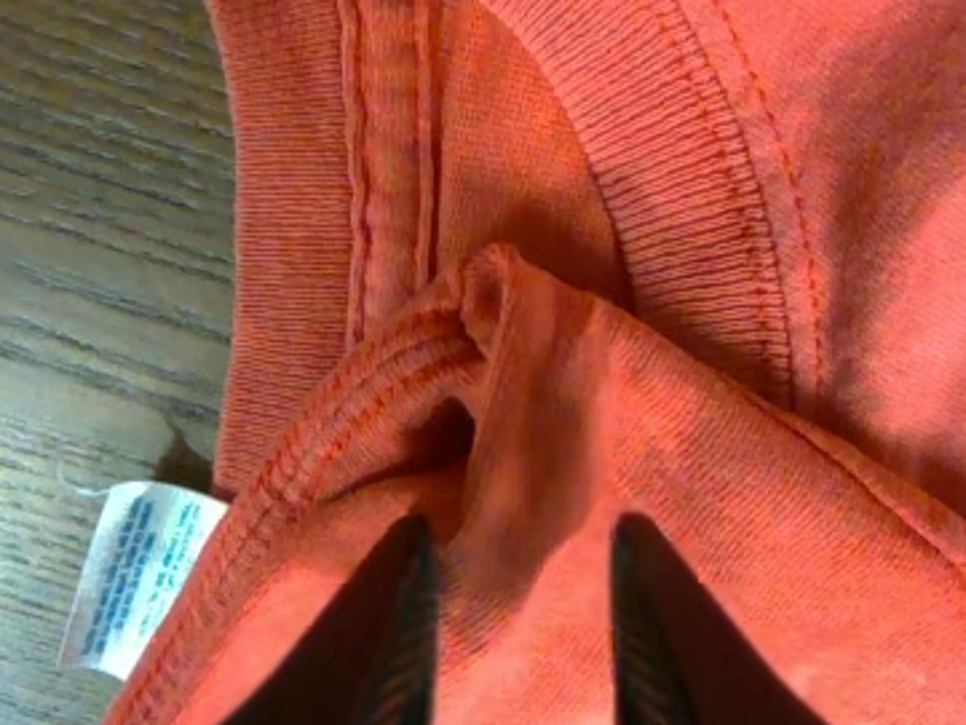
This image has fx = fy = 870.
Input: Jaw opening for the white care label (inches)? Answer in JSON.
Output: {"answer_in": 0.5}
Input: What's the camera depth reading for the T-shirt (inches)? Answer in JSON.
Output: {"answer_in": 4.2}
